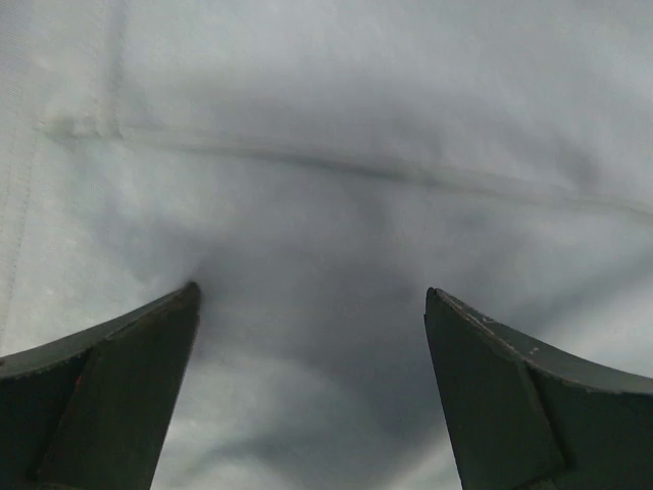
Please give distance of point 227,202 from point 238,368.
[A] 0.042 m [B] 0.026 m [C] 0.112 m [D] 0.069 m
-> D
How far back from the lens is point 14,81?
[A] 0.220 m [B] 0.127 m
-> B
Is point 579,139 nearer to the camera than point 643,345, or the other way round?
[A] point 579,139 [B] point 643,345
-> A
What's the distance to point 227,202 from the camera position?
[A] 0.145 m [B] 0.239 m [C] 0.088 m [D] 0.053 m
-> A
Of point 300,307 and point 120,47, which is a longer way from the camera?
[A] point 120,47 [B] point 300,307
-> B
